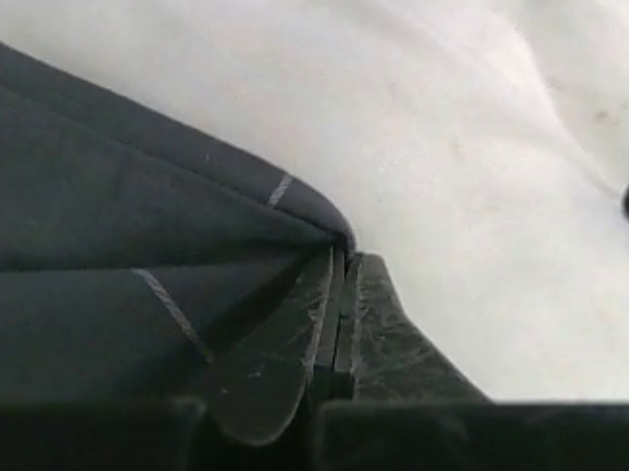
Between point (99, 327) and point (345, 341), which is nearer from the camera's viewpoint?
point (345, 341)

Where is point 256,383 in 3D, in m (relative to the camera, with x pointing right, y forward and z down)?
(-0.006, 0.083, 0.016)

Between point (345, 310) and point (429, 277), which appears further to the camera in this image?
point (429, 277)

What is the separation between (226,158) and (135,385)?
0.168ft

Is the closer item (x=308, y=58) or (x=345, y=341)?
(x=345, y=341)

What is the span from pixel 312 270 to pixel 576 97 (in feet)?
0.338

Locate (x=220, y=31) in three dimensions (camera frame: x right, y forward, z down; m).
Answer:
(-0.023, 0.180, -0.050)

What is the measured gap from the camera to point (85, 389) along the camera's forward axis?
0.158 metres

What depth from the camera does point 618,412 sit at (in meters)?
0.032

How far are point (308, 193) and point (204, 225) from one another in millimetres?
24

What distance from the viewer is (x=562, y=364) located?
0.184m

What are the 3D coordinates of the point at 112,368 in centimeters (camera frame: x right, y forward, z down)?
(-4.1, 15.9, 2.7)

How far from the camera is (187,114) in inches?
6.86

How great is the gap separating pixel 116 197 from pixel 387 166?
61 millimetres

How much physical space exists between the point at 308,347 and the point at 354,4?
0.116 meters

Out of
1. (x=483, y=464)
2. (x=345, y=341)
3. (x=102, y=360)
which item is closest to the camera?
(x=483, y=464)

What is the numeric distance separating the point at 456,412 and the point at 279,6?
16.4cm

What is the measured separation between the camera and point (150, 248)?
16.6 cm

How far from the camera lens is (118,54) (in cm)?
17.8

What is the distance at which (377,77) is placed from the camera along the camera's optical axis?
0.591 ft

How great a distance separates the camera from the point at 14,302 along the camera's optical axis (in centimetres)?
16.1

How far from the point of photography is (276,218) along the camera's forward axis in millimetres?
162

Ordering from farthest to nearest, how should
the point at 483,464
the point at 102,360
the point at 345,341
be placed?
the point at 102,360
the point at 345,341
the point at 483,464
